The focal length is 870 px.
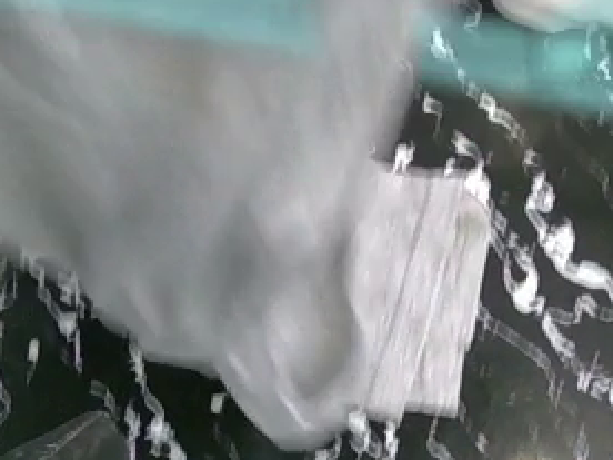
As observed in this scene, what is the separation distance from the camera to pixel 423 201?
1.620ft

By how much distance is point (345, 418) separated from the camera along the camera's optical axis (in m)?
0.43

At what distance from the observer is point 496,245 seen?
19.80 inches

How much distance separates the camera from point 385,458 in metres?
0.42

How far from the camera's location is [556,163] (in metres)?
0.54

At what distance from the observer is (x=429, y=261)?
47.2 centimetres

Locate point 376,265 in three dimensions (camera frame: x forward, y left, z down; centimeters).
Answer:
(47.0, -3.8, 2.0)

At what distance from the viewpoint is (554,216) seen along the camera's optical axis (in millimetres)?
523

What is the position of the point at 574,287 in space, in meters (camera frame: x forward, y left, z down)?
(0.499, -0.158, 0.034)

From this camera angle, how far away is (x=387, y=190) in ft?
1.63

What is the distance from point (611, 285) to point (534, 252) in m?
0.05

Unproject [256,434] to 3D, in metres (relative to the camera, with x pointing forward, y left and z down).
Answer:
(0.419, 0.024, 0.100)

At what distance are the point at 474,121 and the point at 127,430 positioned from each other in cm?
28.6

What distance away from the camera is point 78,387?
16.38 inches

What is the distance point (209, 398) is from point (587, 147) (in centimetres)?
29.8
